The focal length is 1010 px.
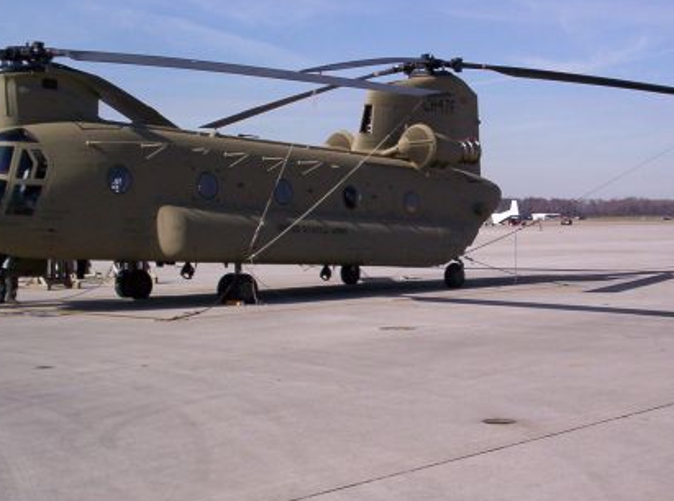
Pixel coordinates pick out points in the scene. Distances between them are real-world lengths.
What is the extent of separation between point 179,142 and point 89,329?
197 inches

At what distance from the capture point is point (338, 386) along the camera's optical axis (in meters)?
10.1

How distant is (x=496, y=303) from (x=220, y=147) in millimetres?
6105

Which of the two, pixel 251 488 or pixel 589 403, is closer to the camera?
pixel 251 488

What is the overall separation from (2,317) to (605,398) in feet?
36.3

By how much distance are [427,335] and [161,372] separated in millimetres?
4428

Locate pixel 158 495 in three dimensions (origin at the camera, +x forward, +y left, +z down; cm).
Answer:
(636, 110, 151)

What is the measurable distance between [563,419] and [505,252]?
34.9m

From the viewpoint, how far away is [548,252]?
42223 millimetres

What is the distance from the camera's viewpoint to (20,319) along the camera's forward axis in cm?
1665

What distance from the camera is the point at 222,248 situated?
1883 cm

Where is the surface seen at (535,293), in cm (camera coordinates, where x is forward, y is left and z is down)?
(2185, -434, 93)

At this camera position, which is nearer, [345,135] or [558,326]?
[558,326]

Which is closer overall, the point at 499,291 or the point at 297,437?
the point at 297,437

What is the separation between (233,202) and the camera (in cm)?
1955

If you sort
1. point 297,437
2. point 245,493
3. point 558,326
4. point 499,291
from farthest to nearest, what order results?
1. point 499,291
2. point 558,326
3. point 297,437
4. point 245,493

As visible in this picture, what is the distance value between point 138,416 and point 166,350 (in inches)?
157

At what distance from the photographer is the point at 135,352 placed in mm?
12540

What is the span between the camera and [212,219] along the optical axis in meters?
18.7

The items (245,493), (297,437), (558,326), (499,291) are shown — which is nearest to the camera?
(245,493)

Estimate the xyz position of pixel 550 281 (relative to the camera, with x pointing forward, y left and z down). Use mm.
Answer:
(25457, -5436, 798)

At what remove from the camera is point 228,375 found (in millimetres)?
10798

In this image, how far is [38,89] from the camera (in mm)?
17879
